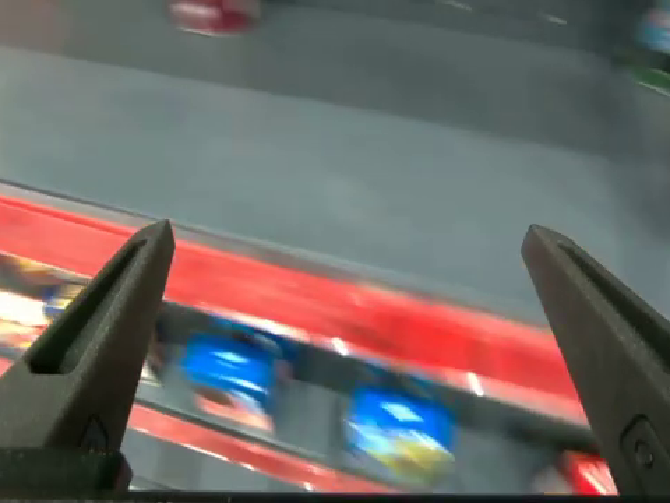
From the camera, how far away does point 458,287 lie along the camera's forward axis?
0.253m

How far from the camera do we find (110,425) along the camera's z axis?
0.082 m

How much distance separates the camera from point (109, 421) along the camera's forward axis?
81 mm

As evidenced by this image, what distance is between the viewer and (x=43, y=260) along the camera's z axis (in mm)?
295

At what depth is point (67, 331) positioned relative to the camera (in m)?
0.081

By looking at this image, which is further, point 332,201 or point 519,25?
point 519,25

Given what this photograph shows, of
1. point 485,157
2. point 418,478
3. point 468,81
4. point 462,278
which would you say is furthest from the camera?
point 418,478

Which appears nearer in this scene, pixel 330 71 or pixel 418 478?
pixel 330 71

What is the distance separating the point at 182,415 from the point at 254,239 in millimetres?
405

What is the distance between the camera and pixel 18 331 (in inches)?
22.70

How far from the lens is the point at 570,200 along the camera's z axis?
11.57 inches

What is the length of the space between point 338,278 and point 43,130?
0.240 m

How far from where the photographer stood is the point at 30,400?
0.067 metres

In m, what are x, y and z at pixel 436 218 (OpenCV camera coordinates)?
(0.062, -0.020, 0.283)

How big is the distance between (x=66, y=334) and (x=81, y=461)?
0.094ft

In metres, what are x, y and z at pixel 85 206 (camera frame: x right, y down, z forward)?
(-0.156, -0.029, 0.281)

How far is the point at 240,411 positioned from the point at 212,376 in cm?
7.1

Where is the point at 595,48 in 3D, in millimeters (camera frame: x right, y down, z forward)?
(227, -178, 404)

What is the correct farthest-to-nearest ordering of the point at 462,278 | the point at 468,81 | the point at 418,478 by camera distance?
the point at 418,478
the point at 468,81
the point at 462,278

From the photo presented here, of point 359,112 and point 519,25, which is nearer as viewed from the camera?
point 359,112

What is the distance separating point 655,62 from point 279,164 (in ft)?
1.032

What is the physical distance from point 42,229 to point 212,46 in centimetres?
21.8

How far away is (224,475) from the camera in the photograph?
63.6 cm
